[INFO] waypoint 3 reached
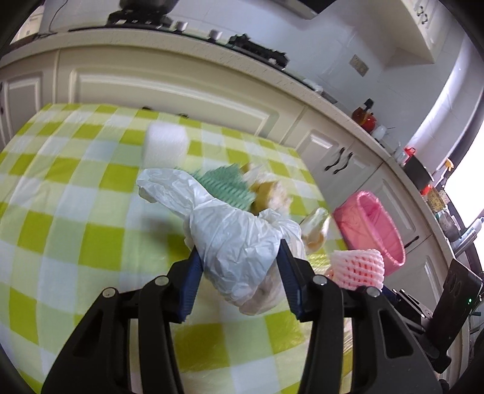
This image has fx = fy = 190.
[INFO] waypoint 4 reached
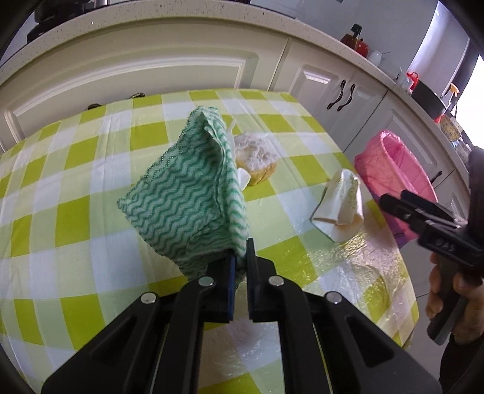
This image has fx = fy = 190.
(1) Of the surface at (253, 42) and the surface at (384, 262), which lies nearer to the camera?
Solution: surface at (384, 262)
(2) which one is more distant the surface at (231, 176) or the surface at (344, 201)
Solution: surface at (344, 201)
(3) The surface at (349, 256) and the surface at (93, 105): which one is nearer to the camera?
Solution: surface at (349, 256)
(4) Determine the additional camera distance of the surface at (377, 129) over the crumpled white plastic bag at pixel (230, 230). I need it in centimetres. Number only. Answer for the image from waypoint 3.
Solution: 75.8
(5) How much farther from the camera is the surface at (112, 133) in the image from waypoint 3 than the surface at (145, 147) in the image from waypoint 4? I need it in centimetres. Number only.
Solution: 6.4
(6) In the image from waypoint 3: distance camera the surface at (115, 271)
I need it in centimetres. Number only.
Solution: 16.0
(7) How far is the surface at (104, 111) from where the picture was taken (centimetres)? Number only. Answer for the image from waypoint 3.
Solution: 31.5
